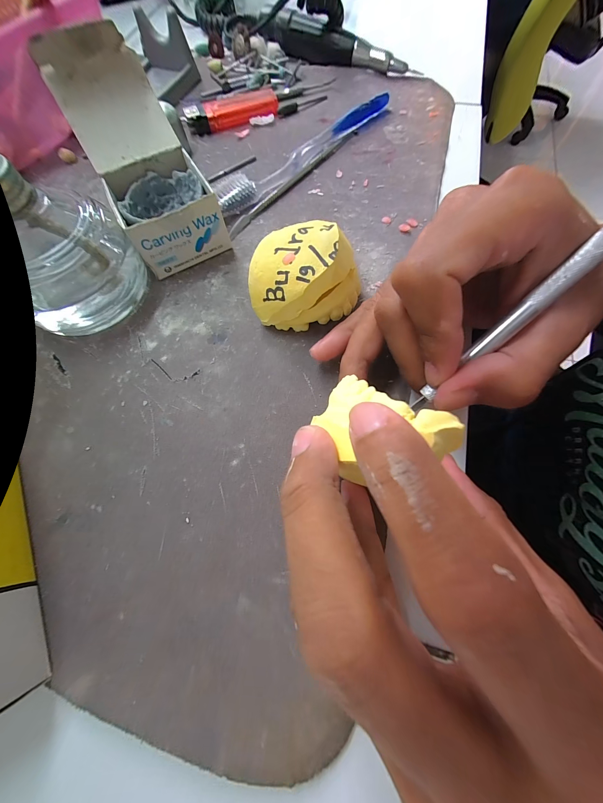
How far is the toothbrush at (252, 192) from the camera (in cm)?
21.2
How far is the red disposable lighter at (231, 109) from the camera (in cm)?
23.5
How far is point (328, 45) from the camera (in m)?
0.246
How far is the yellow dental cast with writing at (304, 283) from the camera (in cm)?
15.0
